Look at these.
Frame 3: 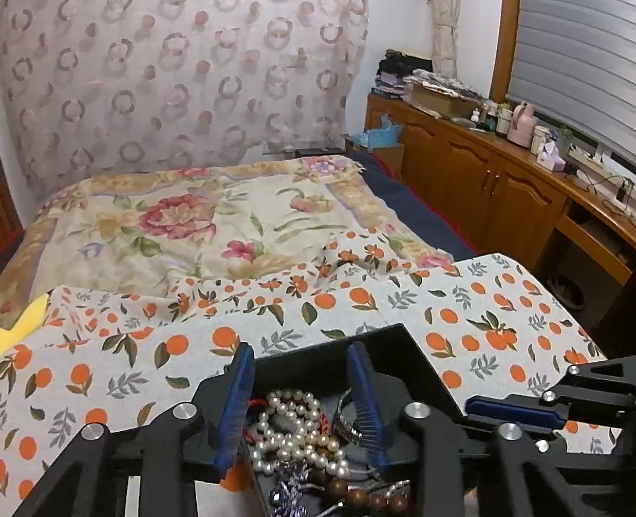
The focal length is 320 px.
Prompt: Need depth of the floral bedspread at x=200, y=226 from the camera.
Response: 0.898 m.

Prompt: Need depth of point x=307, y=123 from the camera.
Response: 1.964 m.

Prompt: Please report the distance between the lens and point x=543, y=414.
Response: 0.117 m.

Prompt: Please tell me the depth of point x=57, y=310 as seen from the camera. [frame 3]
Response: 0.375 m.

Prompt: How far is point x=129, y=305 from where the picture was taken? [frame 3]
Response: 0.510 m.

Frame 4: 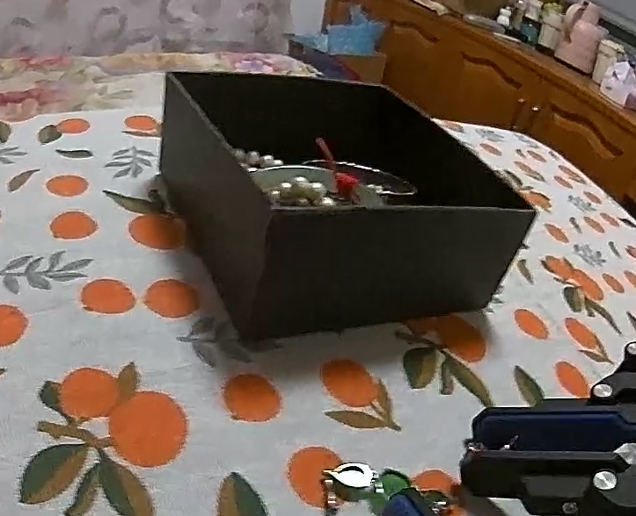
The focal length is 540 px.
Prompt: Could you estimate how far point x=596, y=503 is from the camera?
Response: 0.130 m.

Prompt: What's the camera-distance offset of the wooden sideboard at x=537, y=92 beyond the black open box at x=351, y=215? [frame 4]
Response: 1.319 m.

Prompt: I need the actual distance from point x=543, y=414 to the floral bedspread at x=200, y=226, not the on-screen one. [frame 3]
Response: 0.926 m.

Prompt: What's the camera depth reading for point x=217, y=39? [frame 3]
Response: 1.436 m.

